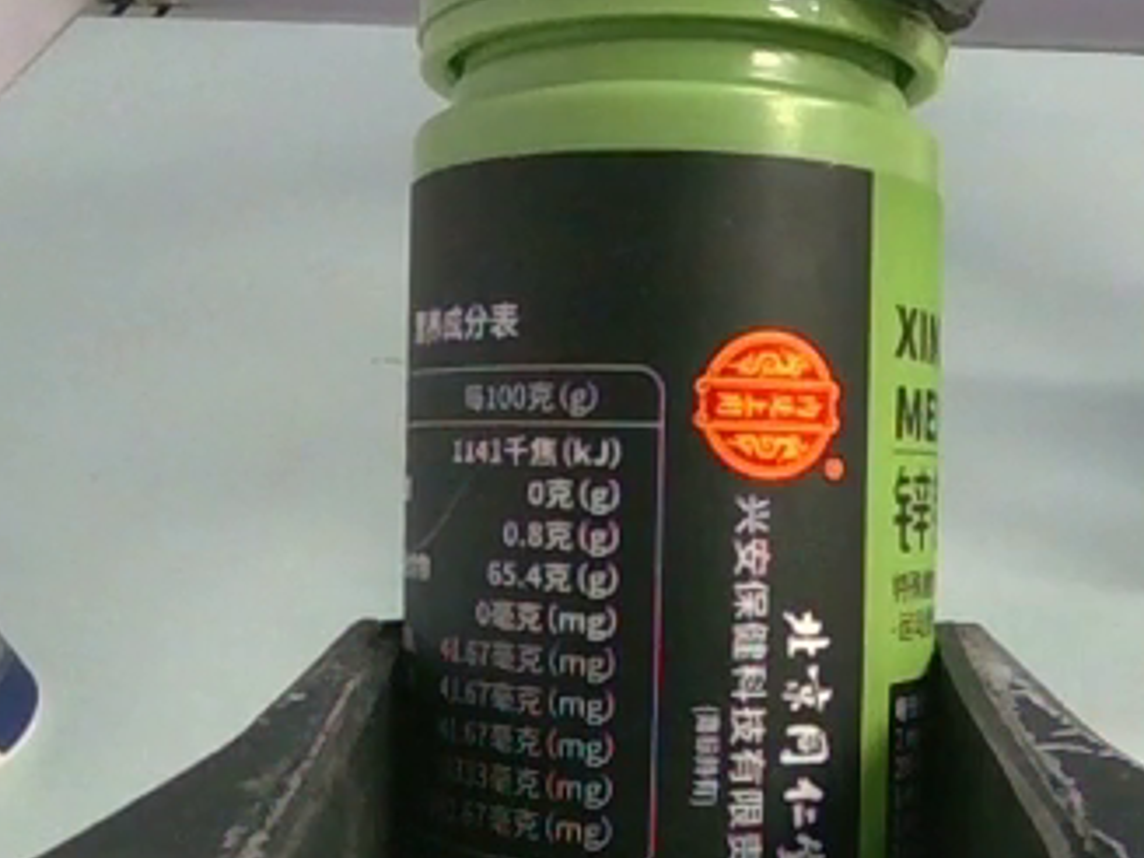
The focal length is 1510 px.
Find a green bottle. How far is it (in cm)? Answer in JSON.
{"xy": [676, 159], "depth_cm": 11.8}
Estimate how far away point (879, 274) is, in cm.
12.5
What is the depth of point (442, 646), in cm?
12.6
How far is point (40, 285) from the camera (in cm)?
68.4
